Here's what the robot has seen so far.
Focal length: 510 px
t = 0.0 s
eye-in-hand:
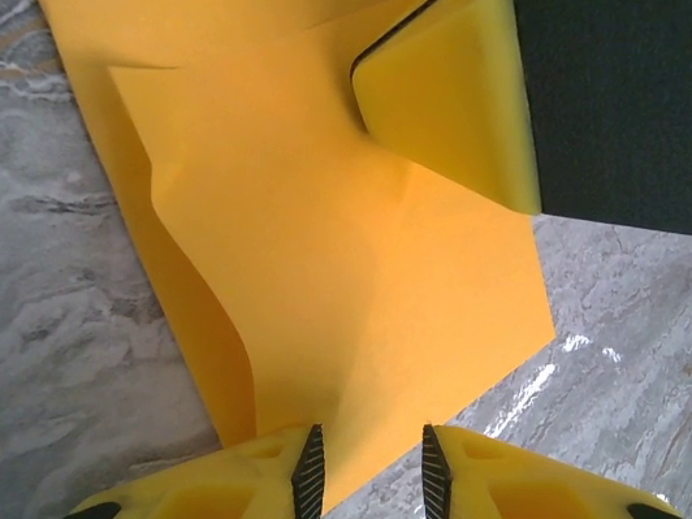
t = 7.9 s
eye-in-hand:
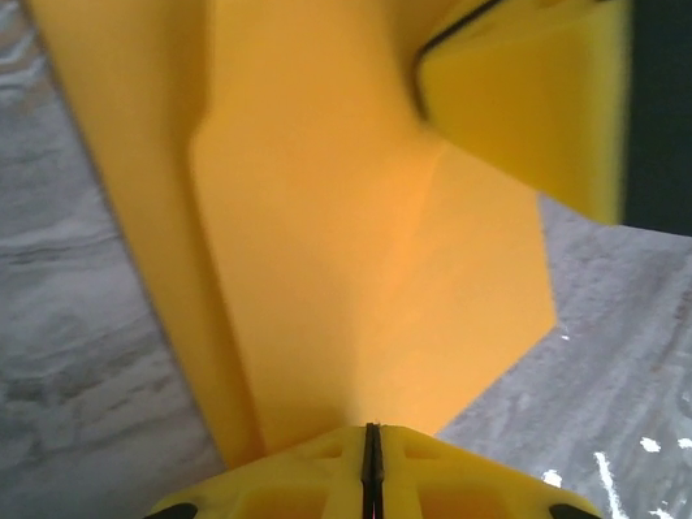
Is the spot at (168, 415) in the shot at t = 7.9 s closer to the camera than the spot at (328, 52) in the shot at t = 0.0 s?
Yes
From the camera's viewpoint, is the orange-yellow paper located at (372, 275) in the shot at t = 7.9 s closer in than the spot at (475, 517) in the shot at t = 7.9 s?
No
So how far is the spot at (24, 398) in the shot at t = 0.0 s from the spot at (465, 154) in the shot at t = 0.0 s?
77mm
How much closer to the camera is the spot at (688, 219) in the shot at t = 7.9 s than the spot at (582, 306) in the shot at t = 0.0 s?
74mm
